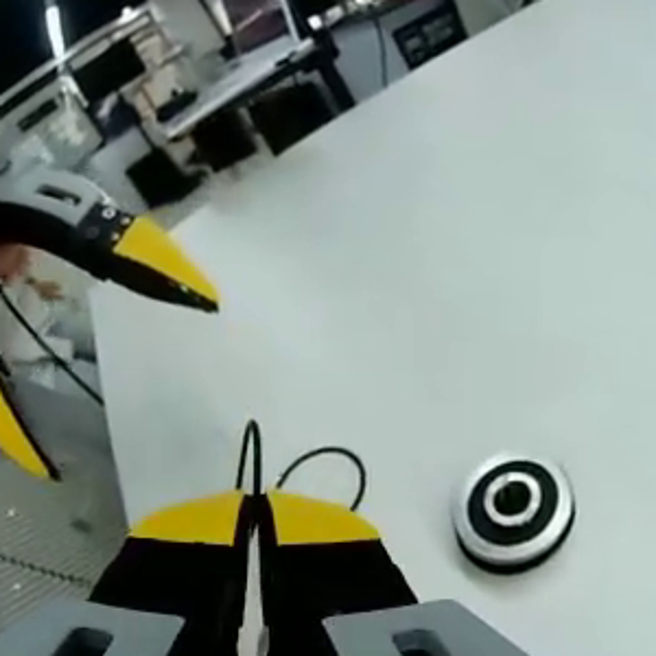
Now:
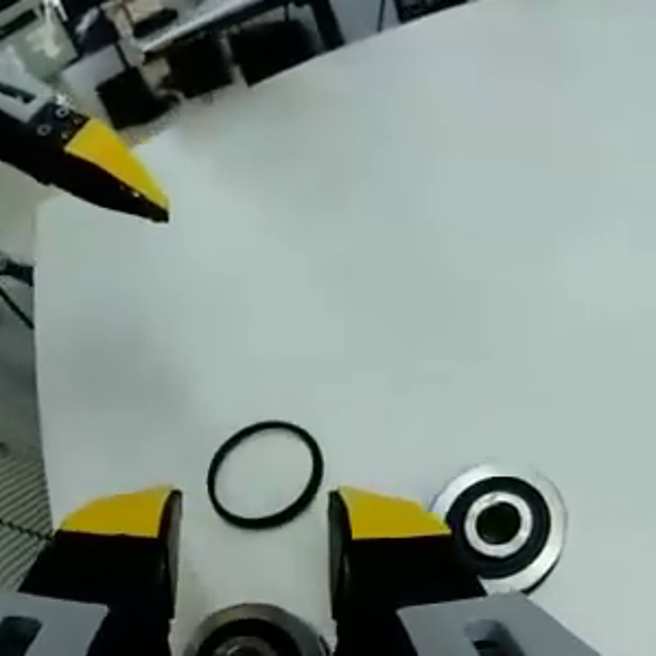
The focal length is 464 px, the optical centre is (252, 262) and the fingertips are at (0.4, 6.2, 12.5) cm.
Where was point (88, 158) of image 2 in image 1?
[139, 259]
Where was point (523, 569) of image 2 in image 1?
[536, 535]
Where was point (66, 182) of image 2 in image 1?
[121, 279]
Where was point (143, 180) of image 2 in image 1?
[190, 273]
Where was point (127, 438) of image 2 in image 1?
[200, 480]
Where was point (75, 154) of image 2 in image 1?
[126, 255]
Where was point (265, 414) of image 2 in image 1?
[315, 443]
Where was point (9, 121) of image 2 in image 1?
[61, 225]
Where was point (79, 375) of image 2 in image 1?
[151, 439]
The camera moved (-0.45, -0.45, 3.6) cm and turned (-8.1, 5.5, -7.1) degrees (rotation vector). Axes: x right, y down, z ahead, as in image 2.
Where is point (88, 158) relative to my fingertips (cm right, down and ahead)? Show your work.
In image 1: (139, 259)
Lens distortion: too large to triangulate
Estimated depth ≈ 16.0 cm
Right of the camera ≈ -6.0 cm
Down from the camera ≈ -3.8 cm
From the fingertips = (right, down, depth) - fingertips = (-6.0, -3.8, 16.0) - (0.4, 6.2, 12.5) = (-6.4, -10.0, 3.5) cm
Would the fingertips close on that exact spot? no
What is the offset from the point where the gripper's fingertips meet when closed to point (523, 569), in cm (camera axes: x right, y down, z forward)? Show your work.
In image 1: (536, 535)
Lens distortion: large, but it has little effect on this depth
Corrected for the turn = (536, 535) rotated by (8.1, -5.5, 7.1) degrees = (434, 469)
Shift in y = 469 - 569 = -100 px
Pixels from centre = 469 - 262 = 207 px
Depth = (focal length * move down - pixels from centre * move ahead) / shift = (464 * (-0.45) - 207 * 3.6) / (-100) = (-208.8 - 745.2) / (-100) = -954 / (-100) = 9.5 cm
Right of the camera ≈ 7.9 cm
Down from the camera ≈ 8.9 cm
From the fingertips = (right, down, depth) - fingertips = (7.9, 8.9, 9.5) - (0.4, 6.2, 12.5) = (7.5, 2.7, -3.0) cm
Would the fingertips close on that exact spot? no
